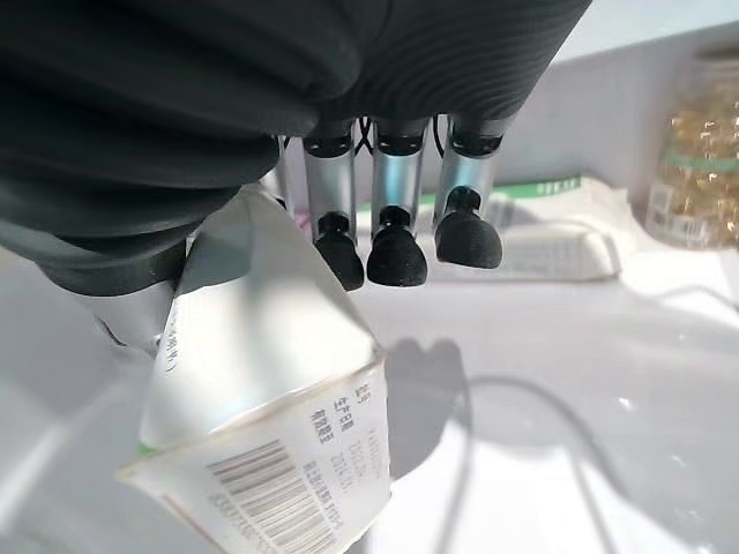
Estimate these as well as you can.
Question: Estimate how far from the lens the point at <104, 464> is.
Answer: 0.213 m

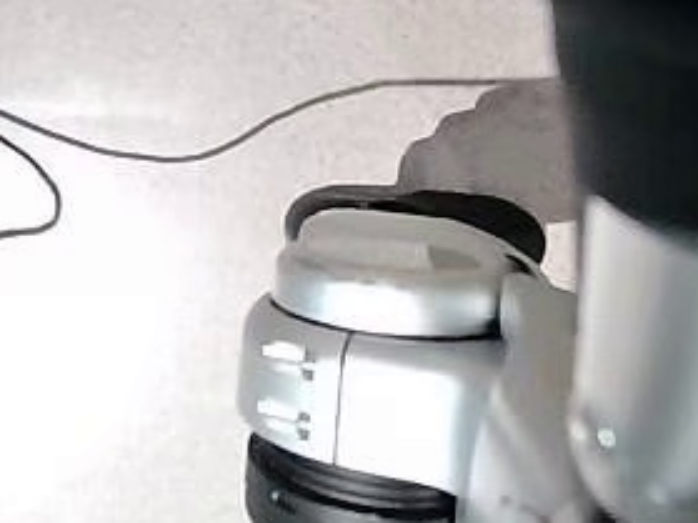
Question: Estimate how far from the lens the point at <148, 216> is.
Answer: 0.580 m

